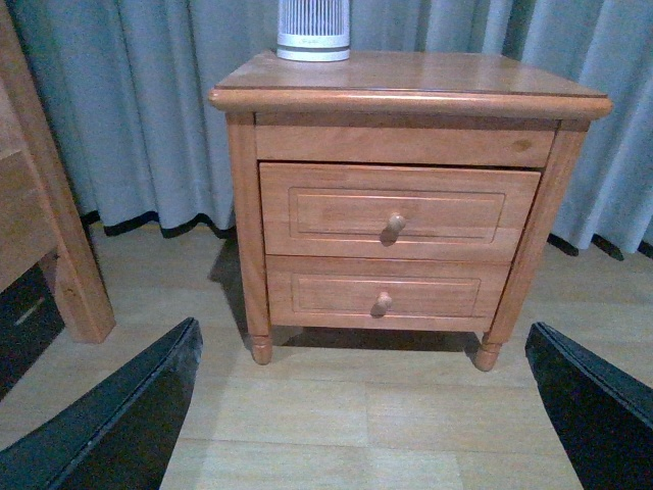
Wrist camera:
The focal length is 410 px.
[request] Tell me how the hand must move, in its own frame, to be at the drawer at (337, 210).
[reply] Right by 0.7 cm, down by 15.6 cm and forward by 41.9 cm
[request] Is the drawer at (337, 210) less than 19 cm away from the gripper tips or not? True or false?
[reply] False
